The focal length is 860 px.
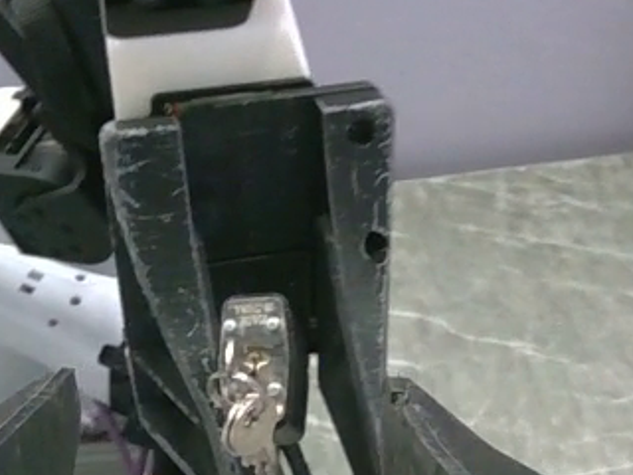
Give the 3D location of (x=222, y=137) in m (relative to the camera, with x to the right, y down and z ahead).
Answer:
(-0.027, -0.029, 0.248)

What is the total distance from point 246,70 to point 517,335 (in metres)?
0.426

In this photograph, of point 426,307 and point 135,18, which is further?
point 426,307

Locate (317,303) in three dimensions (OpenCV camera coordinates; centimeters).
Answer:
(0.0, 2.1, 27.2)

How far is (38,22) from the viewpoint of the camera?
304mm

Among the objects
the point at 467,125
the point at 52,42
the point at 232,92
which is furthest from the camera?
the point at 467,125

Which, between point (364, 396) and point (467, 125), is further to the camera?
point (467, 125)

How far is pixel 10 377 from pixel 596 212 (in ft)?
1.599

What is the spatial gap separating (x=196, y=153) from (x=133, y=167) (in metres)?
0.023

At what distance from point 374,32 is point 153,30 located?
473 millimetres

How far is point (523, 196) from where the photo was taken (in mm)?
724

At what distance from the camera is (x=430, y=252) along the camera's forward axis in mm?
699

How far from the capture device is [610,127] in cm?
76.1

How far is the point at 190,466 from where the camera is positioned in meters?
0.251

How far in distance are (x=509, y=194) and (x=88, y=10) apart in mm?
493

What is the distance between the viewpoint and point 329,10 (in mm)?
680

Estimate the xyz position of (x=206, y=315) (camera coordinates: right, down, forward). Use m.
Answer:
(-0.031, 0.022, 0.234)

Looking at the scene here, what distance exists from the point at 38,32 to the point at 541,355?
1.413ft

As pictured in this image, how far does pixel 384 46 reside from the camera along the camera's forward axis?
0.702 m

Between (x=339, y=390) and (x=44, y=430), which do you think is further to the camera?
(x=339, y=390)

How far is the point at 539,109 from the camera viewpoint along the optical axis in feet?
2.454

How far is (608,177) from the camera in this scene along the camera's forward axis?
72.1 cm

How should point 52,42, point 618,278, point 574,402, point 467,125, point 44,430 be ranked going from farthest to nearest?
1. point 467,125
2. point 618,278
3. point 574,402
4. point 52,42
5. point 44,430
